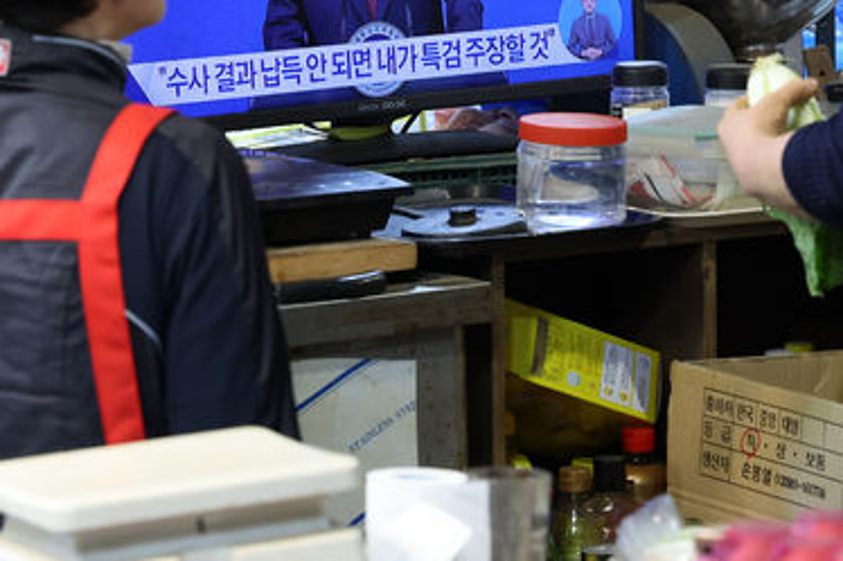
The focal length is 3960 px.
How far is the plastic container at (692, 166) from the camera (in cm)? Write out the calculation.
Opposite edges: (628, 201), (756, 202)
True size ≈ 19.7 cm
Size in pixels = √((756 − 628)² + (202 − 201)²) = 128 px
Distance from the camera = focal length × true size / size in pixels = 3960 × 19.7 / 128 = 609.5 cm
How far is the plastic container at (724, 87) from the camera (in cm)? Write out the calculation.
Opposite edges: (703, 82), (748, 82)
True size ≈ 7.2 cm
Size in pixels = 748 − 703 = 45 px
Distance from the camera = focal length × true size / size in pixels = 3960 × 7.2 / 45 = 633.6 cm
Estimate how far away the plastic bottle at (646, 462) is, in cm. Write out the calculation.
Opposite edges: (637, 422), (649, 499)
True size ≈ 11.6 cm
Size in pixels = √((649 − 637)² + (499 − 422)²) = 78 px
Distance from the camera = focal length × true size / size in pixels = 3960 × 11.6 / 78 = 588.9 cm
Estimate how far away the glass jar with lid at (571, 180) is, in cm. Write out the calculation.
Opposite edges: (571, 112), (571, 229)
True size ≈ 17.5 cm
Size in pixels = 229 − 112 = 117 px
Distance from the camera = focal length × true size / size in pixels = 3960 × 17.5 / 117 = 592.3 cm
